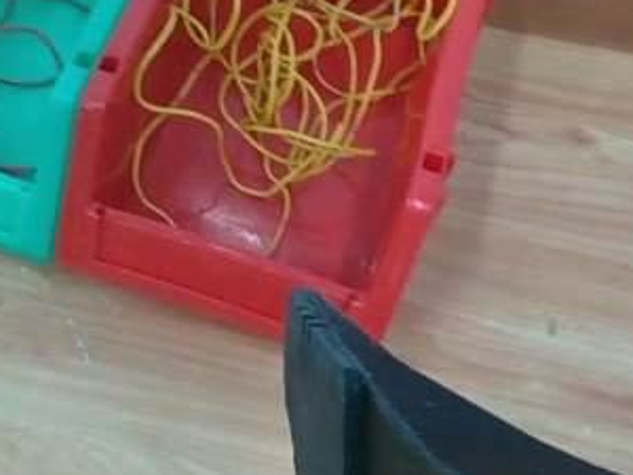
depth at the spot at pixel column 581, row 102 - 41.1 cm
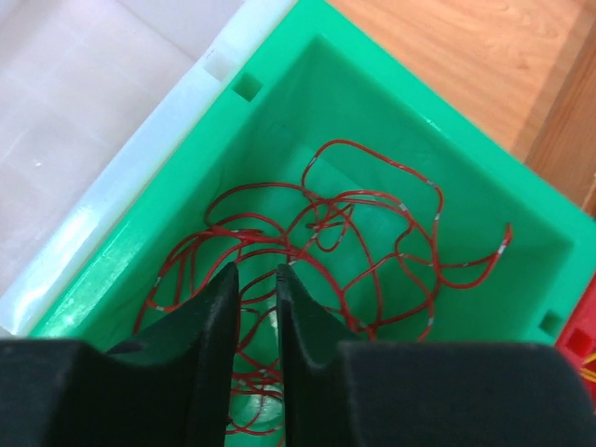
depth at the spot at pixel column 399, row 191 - 16.5 cm
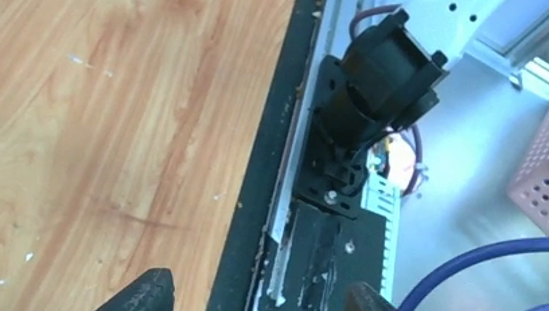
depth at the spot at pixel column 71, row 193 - 44.9 cm
